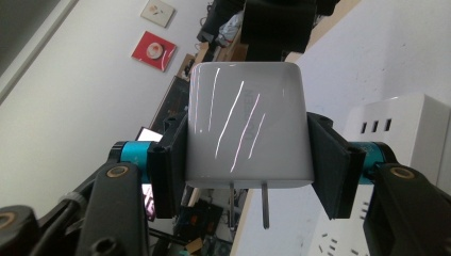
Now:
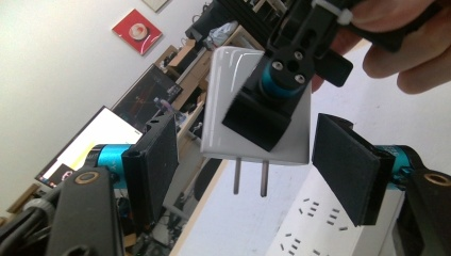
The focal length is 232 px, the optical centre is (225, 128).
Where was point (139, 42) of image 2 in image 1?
[158, 60]
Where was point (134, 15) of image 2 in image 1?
[147, 37]
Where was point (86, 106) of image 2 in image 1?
[128, 131]
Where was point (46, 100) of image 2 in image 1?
[94, 136]
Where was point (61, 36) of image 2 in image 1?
[91, 76]
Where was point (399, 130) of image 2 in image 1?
[433, 61]
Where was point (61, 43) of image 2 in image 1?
[93, 82]
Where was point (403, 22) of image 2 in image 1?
out of view
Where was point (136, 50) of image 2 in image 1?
[157, 68]
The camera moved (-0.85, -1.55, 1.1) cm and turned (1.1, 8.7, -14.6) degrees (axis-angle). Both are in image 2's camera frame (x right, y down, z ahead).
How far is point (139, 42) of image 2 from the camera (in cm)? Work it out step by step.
Match in image 1: (158, 60)
Lens distortion: small
Corrected for the turn = (158, 60) rotated by (-1.1, -8.7, 14.6) degrees = (139, 42)
Parallax in x = 139 − 139 = 0 px, too small to triangulate
Estimated depth ≈ 325.3 cm
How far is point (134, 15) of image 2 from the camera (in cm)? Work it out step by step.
Match in image 1: (147, 37)
Lens distortion: small
Corrected for the turn = (147, 37) rotated by (-1.1, -8.7, 14.6) degrees = (134, 15)
Parallax in x = 134 − 134 = 0 px, too small to triangulate
Estimated depth ≈ 325.4 cm
